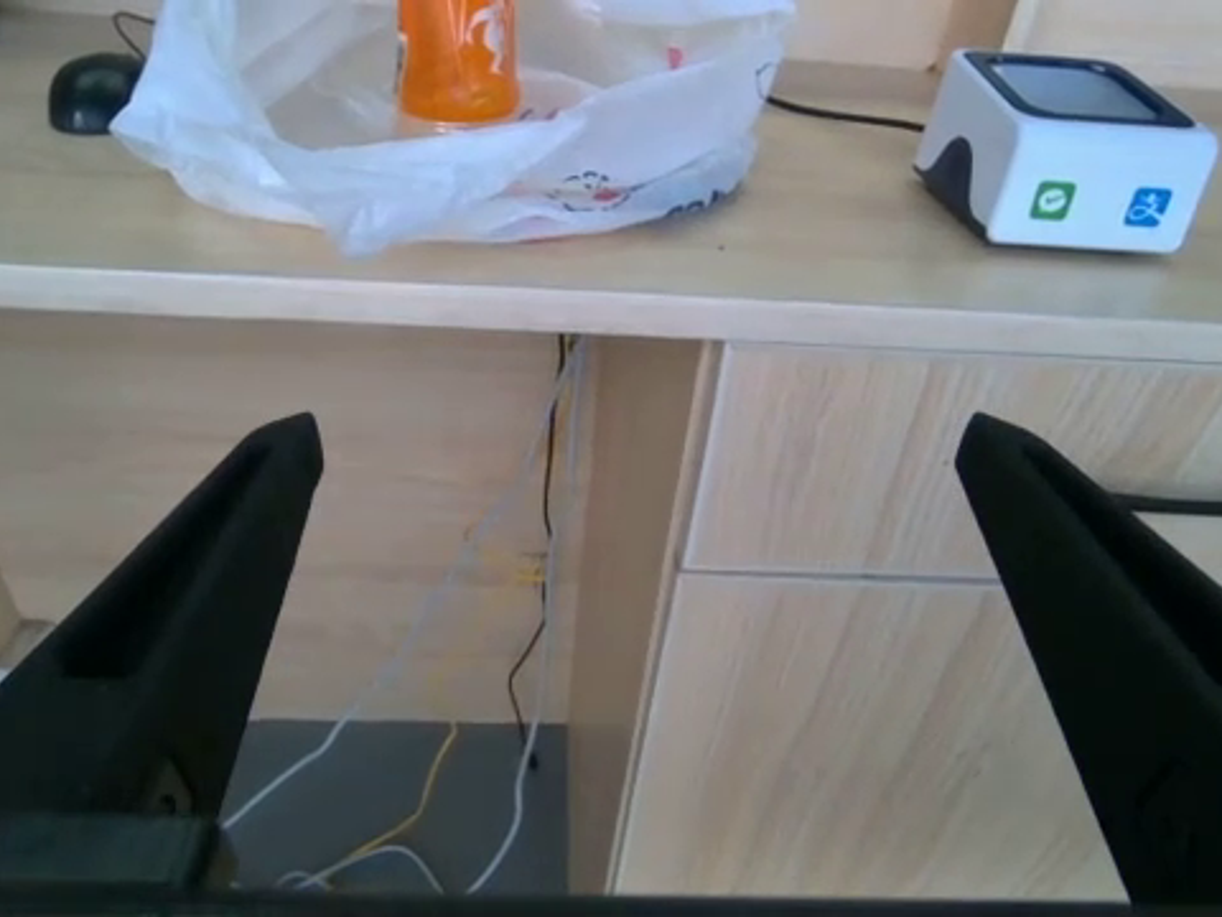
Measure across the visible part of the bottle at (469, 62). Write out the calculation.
Real size ≈ 6.1 cm
Endpoints: (400, 62), (515, 62)
Size in the image = 515 - 400 = 115 px
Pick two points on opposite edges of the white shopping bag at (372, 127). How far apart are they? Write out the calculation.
Real size ≈ 28.9 cm
Endpoints: (113, 127), (752, 127)
Size in the image = 752 - 113 = 639 px
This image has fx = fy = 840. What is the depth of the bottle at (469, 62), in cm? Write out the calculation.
Distance from the camera = focal length × real size / size in the image = 840 × 6.1 / 115 = 44.6 cm
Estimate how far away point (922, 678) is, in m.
0.495
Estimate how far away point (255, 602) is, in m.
0.105
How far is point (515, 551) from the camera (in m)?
1.028
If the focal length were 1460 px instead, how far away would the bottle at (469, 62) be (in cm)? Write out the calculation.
Distance from the camera = focal length × real size / size in the image = 1460 × 6.1 / 115 = 77.4 cm
